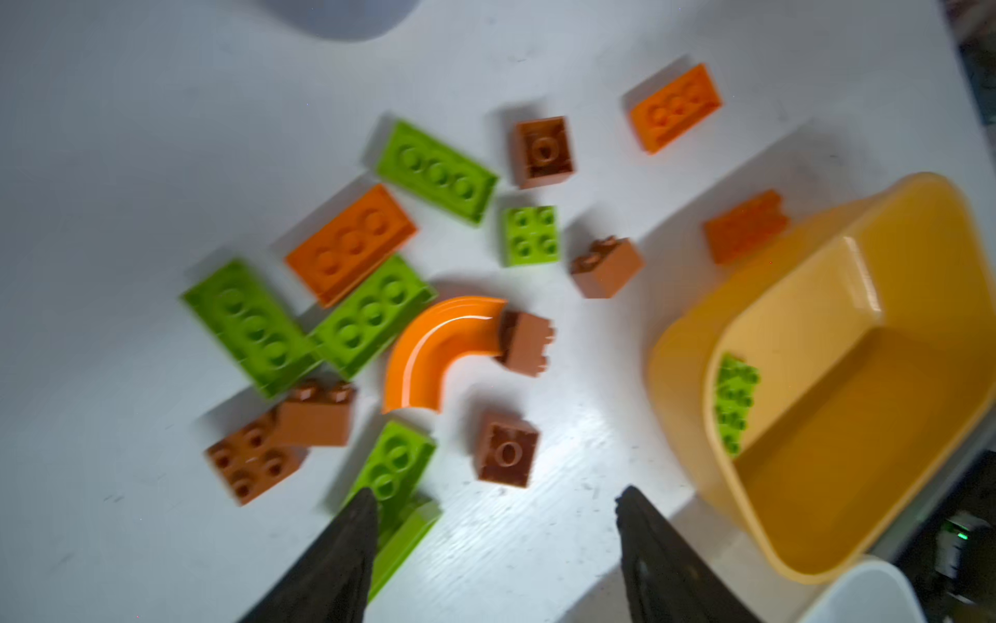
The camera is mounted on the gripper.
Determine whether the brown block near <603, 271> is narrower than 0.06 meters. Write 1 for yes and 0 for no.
1

